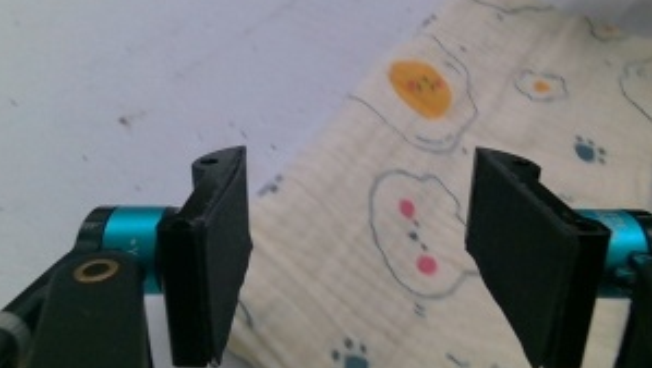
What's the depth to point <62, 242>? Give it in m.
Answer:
0.18 m
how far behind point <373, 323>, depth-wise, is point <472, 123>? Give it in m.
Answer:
0.07 m
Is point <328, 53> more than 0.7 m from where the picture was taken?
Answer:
no
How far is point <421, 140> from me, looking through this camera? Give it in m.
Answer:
0.23 m
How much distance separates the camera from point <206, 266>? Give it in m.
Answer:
0.07 m
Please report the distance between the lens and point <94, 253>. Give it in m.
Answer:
0.07 m
